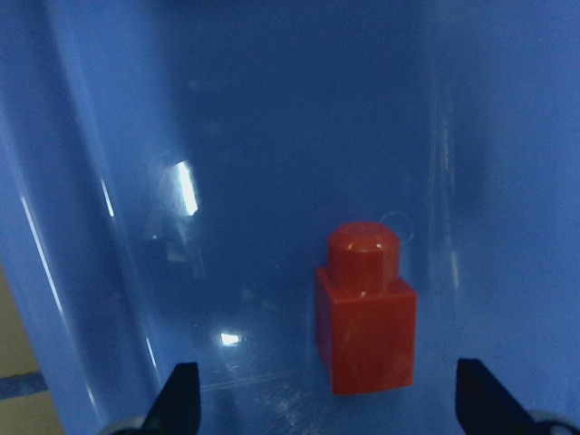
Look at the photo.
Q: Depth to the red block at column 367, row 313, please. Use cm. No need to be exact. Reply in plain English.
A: I'd say 15cm.
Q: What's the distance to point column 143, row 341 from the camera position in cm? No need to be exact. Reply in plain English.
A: Approximately 17cm.
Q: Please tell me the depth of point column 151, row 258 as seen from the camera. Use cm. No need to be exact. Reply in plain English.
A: Approximately 16cm.
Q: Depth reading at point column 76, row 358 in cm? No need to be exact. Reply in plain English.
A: The depth is 14cm.
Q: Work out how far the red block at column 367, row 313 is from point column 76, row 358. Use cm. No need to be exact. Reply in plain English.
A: Roughly 10cm in a straight line.
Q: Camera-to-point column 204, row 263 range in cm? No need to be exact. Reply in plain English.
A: Approximately 16cm.
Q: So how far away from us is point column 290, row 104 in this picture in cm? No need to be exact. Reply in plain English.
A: Roughly 15cm from the viewpoint.
